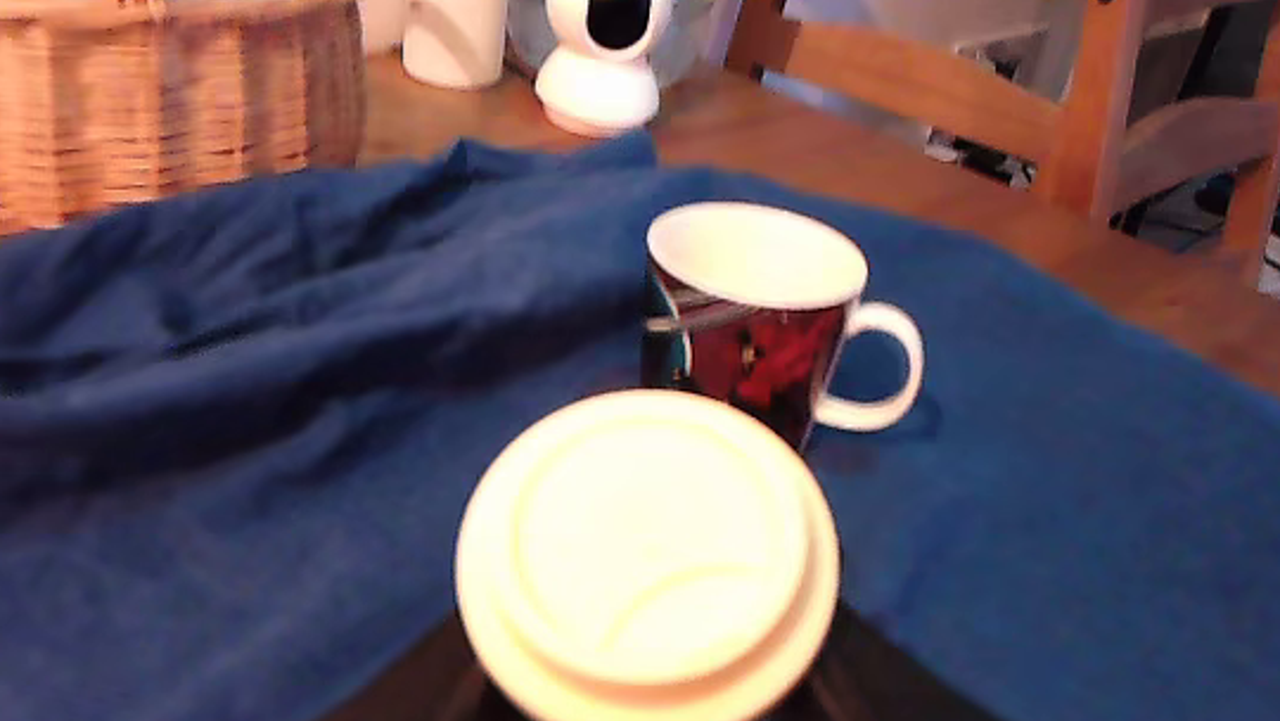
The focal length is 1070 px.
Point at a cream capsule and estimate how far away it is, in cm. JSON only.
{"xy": [645, 572], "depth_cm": 9.5}
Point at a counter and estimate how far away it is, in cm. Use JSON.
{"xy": [1165, 285], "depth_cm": 60.8}
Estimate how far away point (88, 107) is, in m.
0.42
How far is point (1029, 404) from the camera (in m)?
0.45
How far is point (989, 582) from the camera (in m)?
0.36
